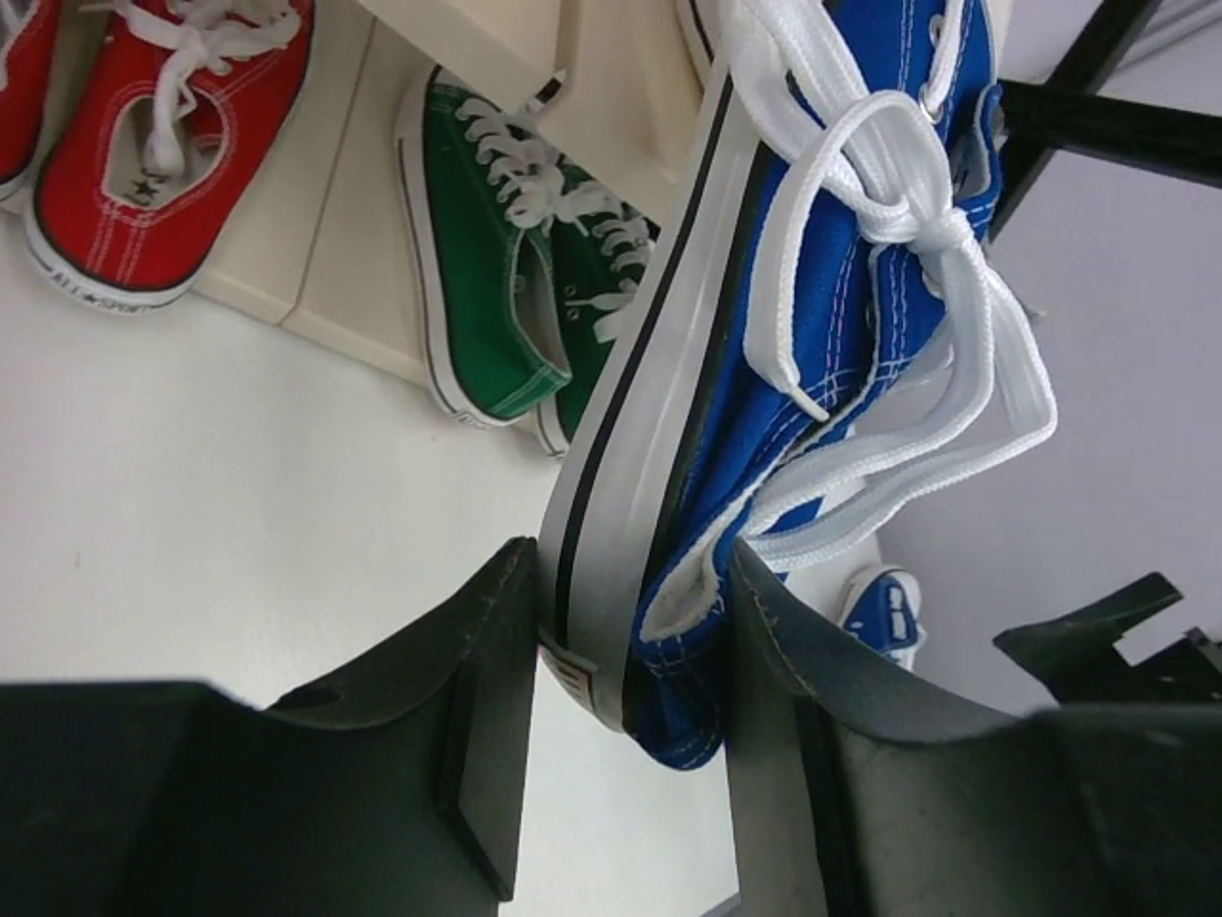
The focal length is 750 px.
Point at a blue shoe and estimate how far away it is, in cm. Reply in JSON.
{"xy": [821, 272], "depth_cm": 12.6}
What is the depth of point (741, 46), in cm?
12.2
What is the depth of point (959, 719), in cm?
4.0
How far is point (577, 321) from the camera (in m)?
0.467
